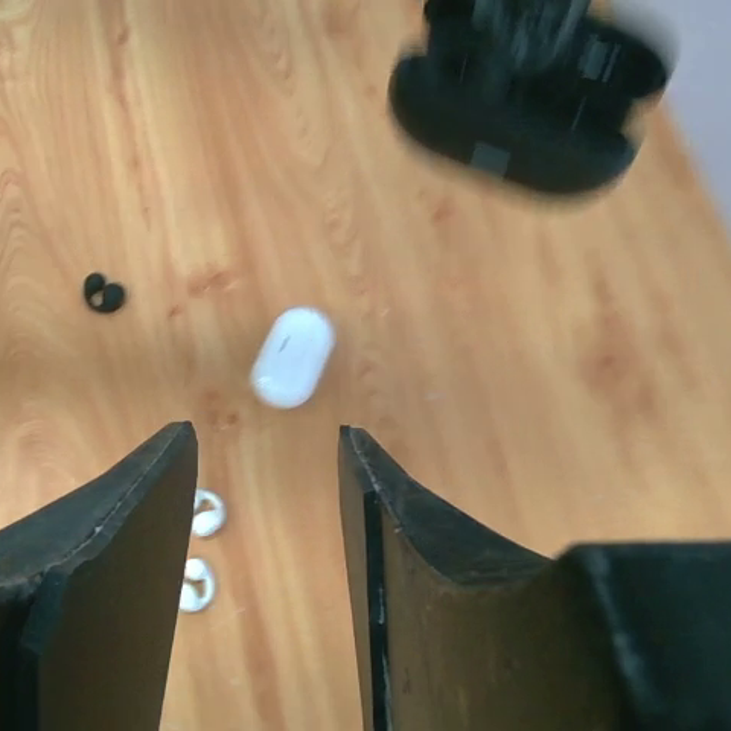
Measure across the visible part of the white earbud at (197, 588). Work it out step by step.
Physical size ≈ 2.6 cm
Edges: (194, 610), (203, 561)
Size in the image = √((203 - 194)² + (610 - 561)²) = 50 px
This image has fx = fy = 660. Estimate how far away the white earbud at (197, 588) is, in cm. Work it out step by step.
Distance from the camera = focal length × physical size / size in the image = 660 × 2.6 / 50 = 34.3 cm
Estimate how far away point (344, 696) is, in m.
0.36
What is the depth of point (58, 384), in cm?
38.8
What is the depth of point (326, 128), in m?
0.49
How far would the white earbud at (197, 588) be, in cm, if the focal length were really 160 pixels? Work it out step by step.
Distance from the camera = focal length × physical size / size in the image = 160 × 2.6 / 50 = 8.3 cm
